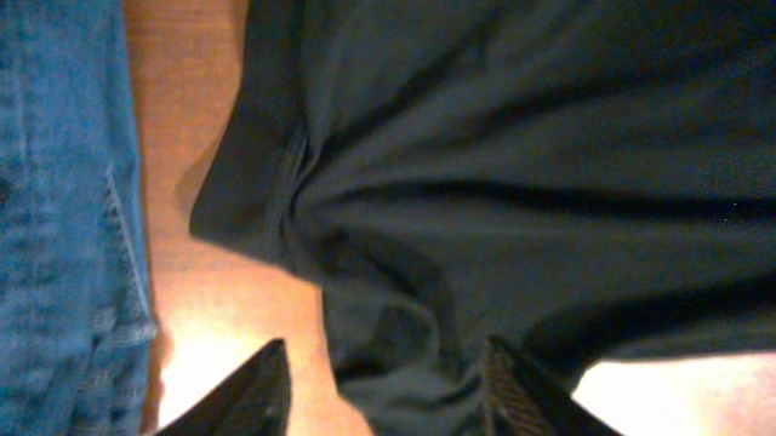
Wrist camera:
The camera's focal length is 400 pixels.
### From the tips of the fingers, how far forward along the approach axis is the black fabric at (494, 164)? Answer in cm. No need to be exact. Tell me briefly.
21 cm or so.

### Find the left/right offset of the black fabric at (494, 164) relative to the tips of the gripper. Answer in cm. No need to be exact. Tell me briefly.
Roughly 8 cm right.

